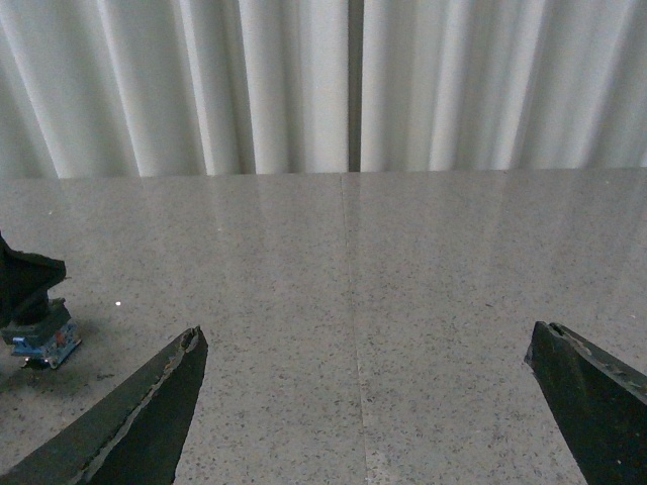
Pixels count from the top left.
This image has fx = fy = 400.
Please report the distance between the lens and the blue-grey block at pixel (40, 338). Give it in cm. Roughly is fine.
roughly 28 cm
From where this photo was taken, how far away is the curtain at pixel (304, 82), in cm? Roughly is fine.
roughly 62 cm
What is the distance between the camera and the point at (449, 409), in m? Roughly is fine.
roughly 0.26 m
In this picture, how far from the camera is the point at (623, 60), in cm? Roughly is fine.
roughly 60 cm
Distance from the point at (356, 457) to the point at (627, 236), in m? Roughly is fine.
roughly 0.42 m
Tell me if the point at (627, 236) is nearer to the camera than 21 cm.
no
